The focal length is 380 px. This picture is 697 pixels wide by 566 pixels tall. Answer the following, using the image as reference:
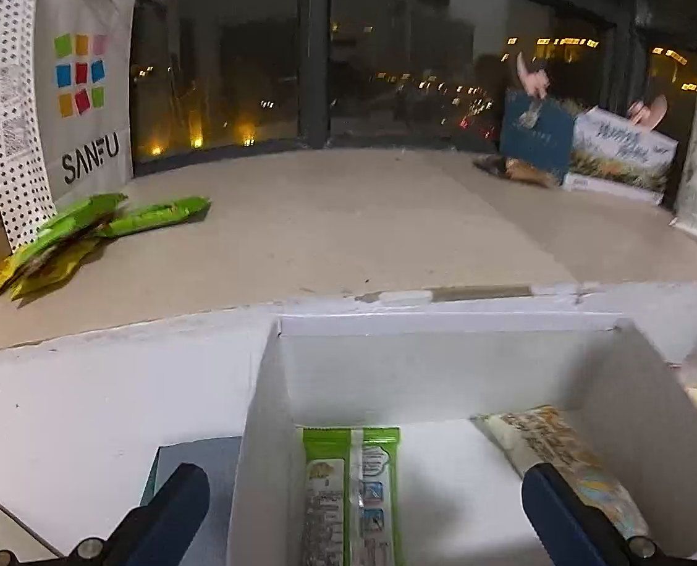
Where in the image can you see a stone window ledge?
(376, 225)

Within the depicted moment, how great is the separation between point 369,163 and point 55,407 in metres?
0.53

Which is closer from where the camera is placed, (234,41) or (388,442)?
(388,442)

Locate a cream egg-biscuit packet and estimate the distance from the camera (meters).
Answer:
(568, 454), 0.217 meters

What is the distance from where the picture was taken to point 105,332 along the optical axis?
22.6cm

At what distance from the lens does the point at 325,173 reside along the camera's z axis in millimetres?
537

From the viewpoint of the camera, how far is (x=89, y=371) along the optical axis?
234 millimetres

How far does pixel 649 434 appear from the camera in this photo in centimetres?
20.1

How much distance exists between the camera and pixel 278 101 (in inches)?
26.20

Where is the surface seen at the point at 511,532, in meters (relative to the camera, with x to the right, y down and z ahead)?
(0.116, 0.172, 0.207)

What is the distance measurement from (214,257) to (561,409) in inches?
13.32

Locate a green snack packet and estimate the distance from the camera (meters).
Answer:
[350, 522], 0.213 meters

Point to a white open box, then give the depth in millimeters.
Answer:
(259, 460), 170 millimeters

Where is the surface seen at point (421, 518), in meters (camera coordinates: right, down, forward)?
(0.050, 0.161, 0.224)

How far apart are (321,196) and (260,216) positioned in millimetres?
84

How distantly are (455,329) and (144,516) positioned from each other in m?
0.22

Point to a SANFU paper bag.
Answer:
[67,108]

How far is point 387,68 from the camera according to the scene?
2.155ft

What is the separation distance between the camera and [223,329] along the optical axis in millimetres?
241

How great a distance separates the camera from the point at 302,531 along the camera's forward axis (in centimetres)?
20.9

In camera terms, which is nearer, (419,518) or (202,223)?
(419,518)

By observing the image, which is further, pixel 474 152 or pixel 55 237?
pixel 474 152
